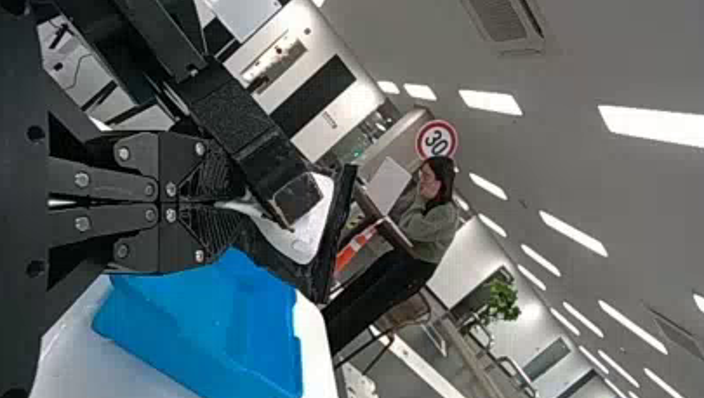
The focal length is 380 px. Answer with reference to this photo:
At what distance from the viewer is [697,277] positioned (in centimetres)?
322.2

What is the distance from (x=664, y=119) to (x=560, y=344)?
6.138 metres

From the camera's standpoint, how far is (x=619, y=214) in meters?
3.573

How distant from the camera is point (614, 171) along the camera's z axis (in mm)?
3194

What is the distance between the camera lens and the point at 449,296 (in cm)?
705.1

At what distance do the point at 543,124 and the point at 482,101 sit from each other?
91.1 centimetres

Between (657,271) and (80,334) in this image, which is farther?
(657,271)

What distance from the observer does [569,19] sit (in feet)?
8.035

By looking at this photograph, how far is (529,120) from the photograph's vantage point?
3.776 m

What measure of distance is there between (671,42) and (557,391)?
6.991 meters

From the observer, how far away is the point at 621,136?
2828 mm

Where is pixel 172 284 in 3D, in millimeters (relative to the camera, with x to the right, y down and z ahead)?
(-245, 117, 523)

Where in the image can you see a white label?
(310, 232)

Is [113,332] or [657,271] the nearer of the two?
[113,332]

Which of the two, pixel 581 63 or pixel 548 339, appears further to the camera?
pixel 548 339

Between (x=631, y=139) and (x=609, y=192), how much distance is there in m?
0.853

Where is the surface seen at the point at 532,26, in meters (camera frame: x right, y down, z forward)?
(1.354, -1.290, 2.767)

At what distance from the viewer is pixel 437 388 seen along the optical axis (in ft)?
13.733
